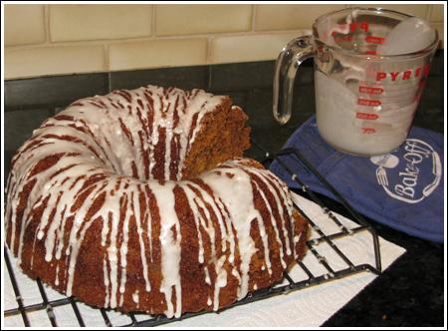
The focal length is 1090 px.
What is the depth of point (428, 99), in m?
1.222
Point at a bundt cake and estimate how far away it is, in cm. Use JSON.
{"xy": [148, 205], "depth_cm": 86.3}
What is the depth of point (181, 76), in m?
1.219
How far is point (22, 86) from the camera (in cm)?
115.4
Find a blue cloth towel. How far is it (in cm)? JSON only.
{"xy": [378, 178], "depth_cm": 104.0}
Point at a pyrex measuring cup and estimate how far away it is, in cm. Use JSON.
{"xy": [359, 78], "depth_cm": 102.6}
